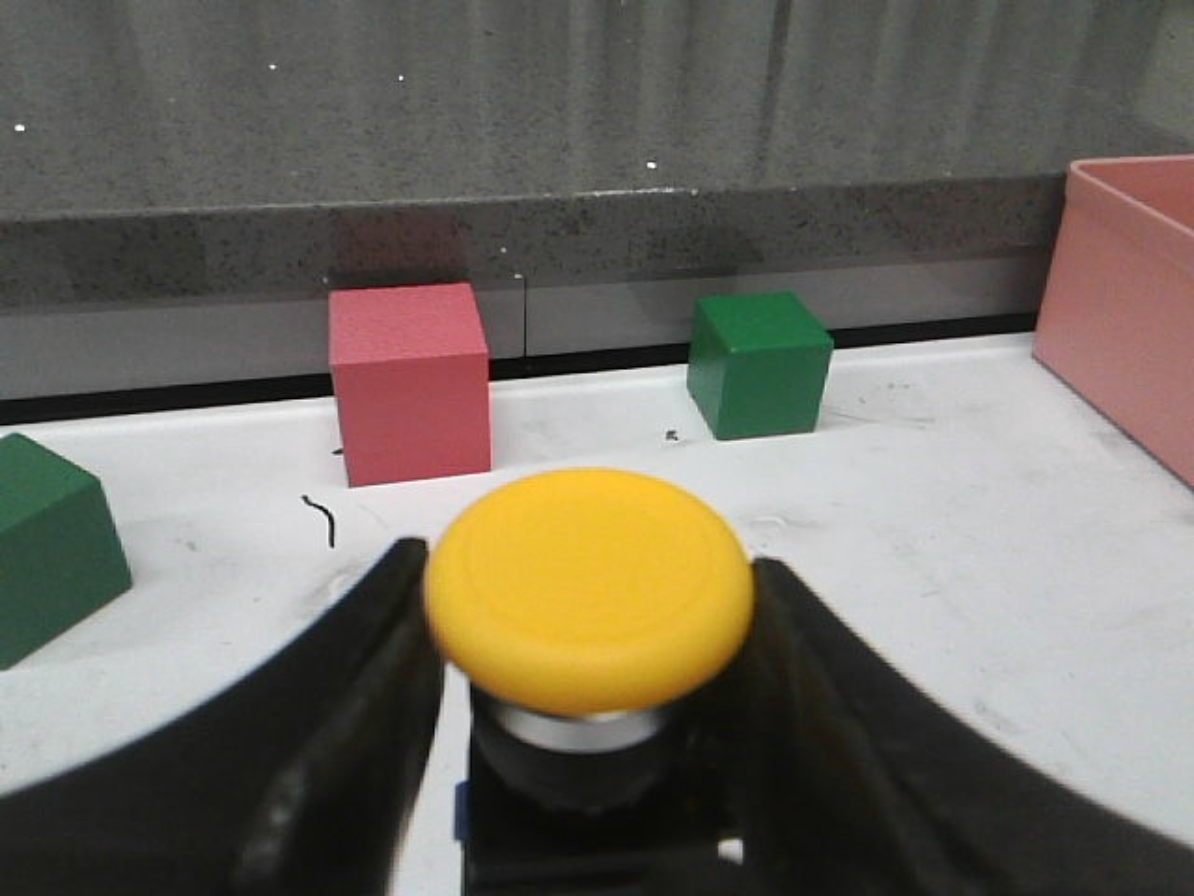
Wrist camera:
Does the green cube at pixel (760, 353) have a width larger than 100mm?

no

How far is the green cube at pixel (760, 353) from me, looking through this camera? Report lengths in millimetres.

392mm

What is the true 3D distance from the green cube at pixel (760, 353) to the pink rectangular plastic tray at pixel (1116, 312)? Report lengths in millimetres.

172mm

